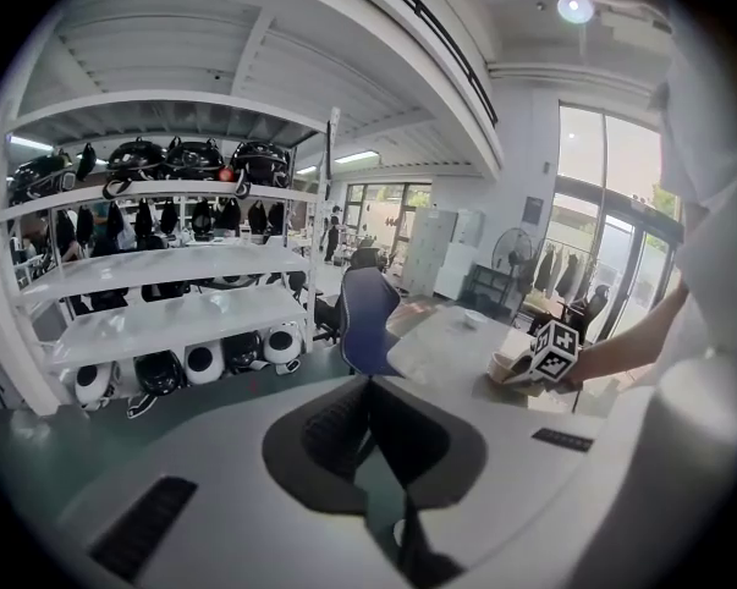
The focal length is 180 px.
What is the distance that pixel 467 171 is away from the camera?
3.056 meters

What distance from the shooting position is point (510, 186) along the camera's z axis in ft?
8.715

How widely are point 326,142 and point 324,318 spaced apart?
146.7cm

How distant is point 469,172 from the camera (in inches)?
119.33

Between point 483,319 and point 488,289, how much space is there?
301.7 cm

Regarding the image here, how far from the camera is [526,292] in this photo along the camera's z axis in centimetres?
277.9

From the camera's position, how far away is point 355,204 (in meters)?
5.829

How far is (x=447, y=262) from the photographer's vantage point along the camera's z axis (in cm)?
334.9

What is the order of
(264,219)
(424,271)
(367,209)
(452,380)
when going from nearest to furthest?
(452,380)
(264,219)
(424,271)
(367,209)

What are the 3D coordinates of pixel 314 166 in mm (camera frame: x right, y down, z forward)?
(-1391, -3317, 4110)

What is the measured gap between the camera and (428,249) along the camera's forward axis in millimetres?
3659

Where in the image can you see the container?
(506, 365)

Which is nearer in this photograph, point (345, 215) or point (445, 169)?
point (445, 169)

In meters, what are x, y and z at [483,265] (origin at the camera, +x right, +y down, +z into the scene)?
(2.273, -0.557, 3.310)

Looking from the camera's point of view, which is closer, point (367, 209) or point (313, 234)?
point (313, 234)

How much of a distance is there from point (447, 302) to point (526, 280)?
1515 millimetres

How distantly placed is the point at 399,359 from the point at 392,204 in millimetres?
5228

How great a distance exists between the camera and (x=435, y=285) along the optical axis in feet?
11.818
